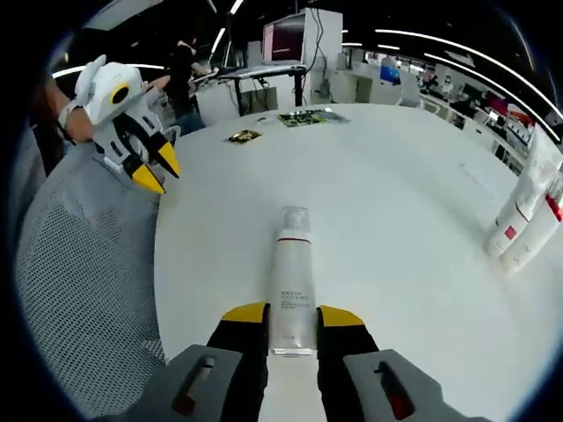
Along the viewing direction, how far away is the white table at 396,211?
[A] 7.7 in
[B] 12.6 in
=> A
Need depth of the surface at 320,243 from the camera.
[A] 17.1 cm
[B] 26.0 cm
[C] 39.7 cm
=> A
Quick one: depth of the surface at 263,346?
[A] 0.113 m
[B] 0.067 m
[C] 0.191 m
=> B
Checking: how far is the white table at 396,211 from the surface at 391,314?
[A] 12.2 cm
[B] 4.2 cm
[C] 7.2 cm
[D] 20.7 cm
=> A
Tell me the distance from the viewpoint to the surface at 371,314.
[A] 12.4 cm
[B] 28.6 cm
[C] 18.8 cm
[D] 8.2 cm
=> A
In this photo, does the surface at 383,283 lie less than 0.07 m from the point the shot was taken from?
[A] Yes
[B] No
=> B
